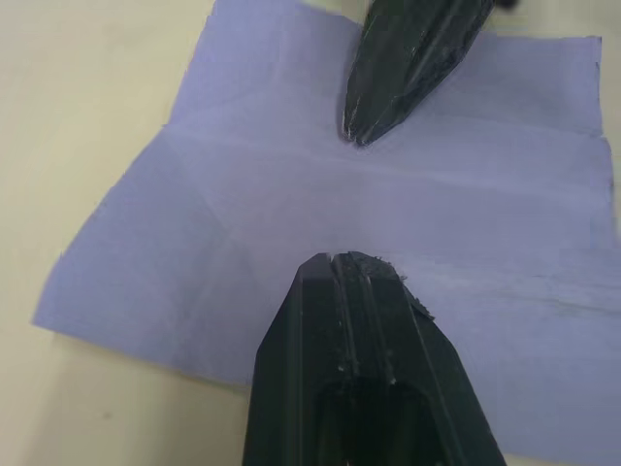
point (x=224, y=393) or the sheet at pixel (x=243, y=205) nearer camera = point (x=224, y=393)
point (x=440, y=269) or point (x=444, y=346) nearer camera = point (x=444, y=346)
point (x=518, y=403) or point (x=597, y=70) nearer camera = point (x=518, y=403)
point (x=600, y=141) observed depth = 11.5 cm
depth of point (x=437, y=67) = 11.1 cm
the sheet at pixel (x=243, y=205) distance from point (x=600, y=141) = 11.0 cm
